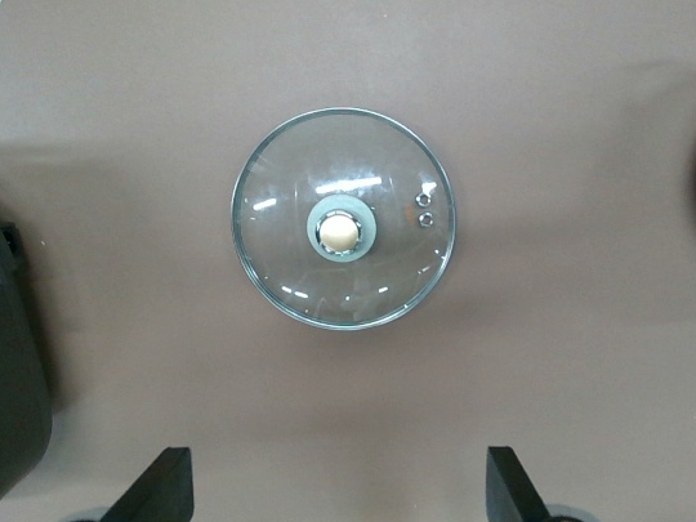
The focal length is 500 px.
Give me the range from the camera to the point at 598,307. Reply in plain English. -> In camera coordinates, the point at 598,307 has a depth of 0.536 metres.
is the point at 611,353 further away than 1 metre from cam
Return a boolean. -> false
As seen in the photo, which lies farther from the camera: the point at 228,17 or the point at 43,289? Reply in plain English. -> Of the point at 228,17 and the point at 43,289, the more distant from the viewpoint is the point at 43,289.
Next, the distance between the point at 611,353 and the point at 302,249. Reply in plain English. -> Taking depth into account, the point at 611,353 and the point at 302,249 are 0.367 metres apart.
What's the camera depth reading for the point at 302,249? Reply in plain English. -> The distance between the lens and the point at 302,249 is 0.548 metres.
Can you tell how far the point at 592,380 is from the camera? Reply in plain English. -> The point at 592,380 has a depth from the camera of 0.557 metres.
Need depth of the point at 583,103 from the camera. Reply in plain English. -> The point at 583,103 is at a depth of 0.489 metres.
